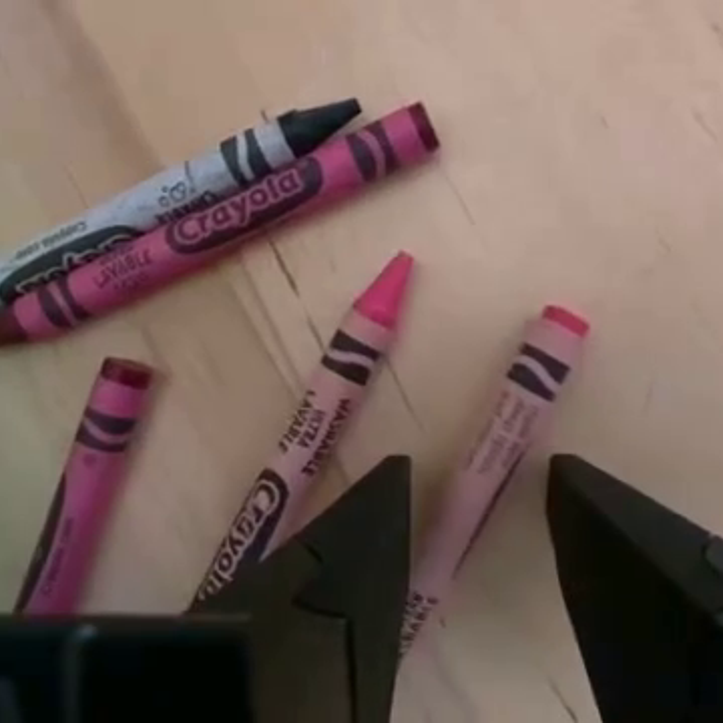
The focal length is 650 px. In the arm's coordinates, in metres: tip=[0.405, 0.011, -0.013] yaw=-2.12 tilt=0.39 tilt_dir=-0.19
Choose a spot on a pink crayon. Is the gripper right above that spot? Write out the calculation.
Pink crayon: at (543, 362)
Where the gripper would land: (486, 476)
Offset right in the picture ≈ 0.008 m
Offset up in the picture ≈ 0.019 m
Picture right, in the arm's axes = (cos(yaw), sin(yaw)) = (cos(-2.12), sin(-2.12)) = (-0.522, -0.853)
Picture up, in the arm's axes = (-sin(yaw), cos(yaw)) = (0.853, -0.522)
Move = offset right · picture right + offset up · picture up = 0.008 · (-0.522, -0.853) + 0.019 · (0.853, -0.522) = (0.012, -0.017) m
New position = tip + move = (0.405, 0.011) + (0.012, -0.017) = (0.417, -0.006) m
Distance to move = √(0.012² + (-0.017)²) = 0.021 m
Lined up (within 0.02 m)? 0.021 ≥ 0.02, so no
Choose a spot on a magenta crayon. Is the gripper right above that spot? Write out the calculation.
Magenta crayon: at (392, 143)
Where the gripper would land: (486, 476)
Offset right in the picture ≈ -0.015 m
Offset up in the picture ≈ 0.053 m
Picture right, in the arm's axes = (cos(yaw), sin(yaw)) = (cos(-2.12), sin(-2.12)) = (-0.522, -0.853)
Picture up, in the arm's axes = (-sin(yaw), cos(yaw)) = (0.853, -0.522)
Move = offset right · picture right + offset up · picture up = -0.015 · (-0.522, -0.853) + 0.053 · (0.853, -0.522) = (0.053, -0.015) m
New position = tip + move = (0.405, 0.011) + (0.053, -0.015) = (0.458, -0.004) m
Distance to move = √(0.053² + (-0.015)²) = 0.055 m
Lined up (within 0.02 m)? 0.055 ≥ 0.02, so no
